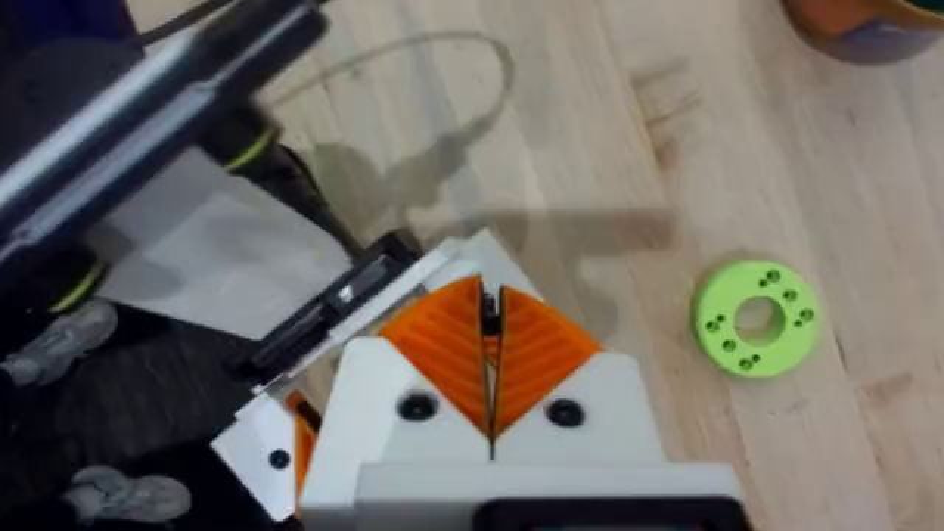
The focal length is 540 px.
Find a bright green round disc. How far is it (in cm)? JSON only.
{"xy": [758, 353], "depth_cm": 40.3}
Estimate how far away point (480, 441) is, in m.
0.115
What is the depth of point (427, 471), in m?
0.103
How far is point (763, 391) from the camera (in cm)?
42.6
